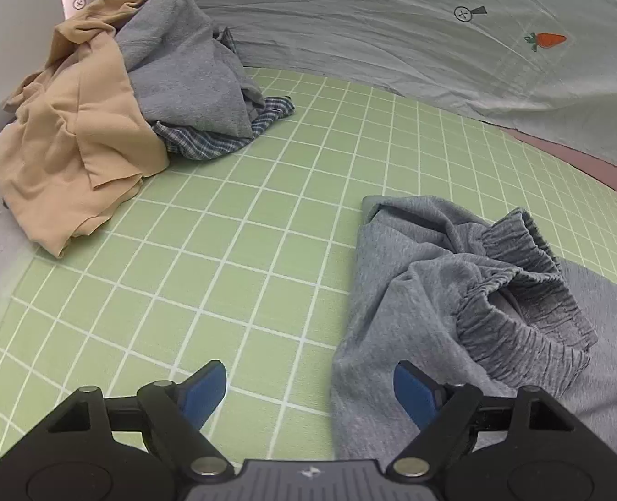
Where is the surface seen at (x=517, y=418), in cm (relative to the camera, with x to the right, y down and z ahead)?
(5.2, 4.0, 6.5)

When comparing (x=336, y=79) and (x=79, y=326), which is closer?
(x=79, y=326)

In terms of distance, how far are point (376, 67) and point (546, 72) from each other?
0.290 metres

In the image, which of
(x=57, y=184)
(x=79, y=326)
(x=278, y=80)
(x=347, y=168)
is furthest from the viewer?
(x=278, y=80)

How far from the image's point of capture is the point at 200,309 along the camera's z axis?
0.775 ft

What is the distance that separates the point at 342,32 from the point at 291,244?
16.11 inches

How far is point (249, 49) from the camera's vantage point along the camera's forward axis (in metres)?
0.513

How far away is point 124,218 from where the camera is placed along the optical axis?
10.97 inches

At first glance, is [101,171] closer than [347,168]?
Yes

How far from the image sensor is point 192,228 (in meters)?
0.283

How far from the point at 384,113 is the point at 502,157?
0.592ft

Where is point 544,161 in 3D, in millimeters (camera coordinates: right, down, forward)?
(381, -154, 444)

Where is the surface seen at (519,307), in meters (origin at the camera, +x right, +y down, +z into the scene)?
(0.164, 0.041, 0.226)

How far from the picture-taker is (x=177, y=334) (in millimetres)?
221

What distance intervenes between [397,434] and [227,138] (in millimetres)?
309

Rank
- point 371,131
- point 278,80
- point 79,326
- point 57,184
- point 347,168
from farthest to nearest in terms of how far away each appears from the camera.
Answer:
point 278,80, point 371,131, point 347,168, point 57,184, point 79,326

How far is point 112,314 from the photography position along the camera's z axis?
0.713 feet

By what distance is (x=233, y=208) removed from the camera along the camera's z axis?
30.4cm

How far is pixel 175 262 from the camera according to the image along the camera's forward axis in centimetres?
26.0

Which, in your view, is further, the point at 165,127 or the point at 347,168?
the point at 347,168

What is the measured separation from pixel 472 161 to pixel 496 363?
29.2 cm

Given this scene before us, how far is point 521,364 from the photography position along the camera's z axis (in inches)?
7.37

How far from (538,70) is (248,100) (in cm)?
45.5
